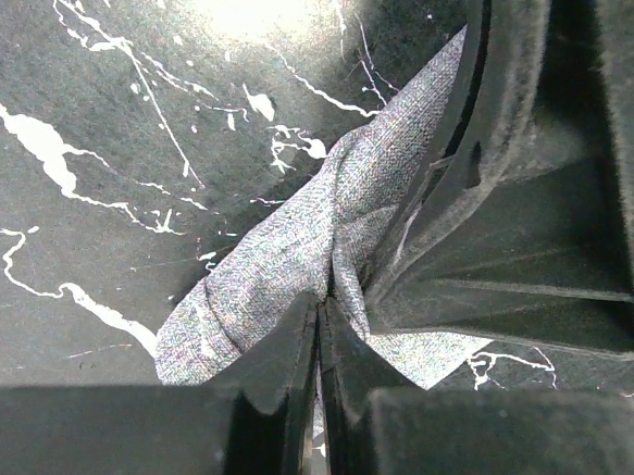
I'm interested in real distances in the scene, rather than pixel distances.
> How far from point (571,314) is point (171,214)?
4.8 in
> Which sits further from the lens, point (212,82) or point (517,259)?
point (212,82)
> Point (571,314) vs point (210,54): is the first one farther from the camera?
nope
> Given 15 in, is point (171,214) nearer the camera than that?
yep
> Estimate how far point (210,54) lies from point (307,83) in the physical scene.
1.2 in
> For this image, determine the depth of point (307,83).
5.9 in
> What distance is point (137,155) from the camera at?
5.9 in
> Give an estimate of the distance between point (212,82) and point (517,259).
4.0 in
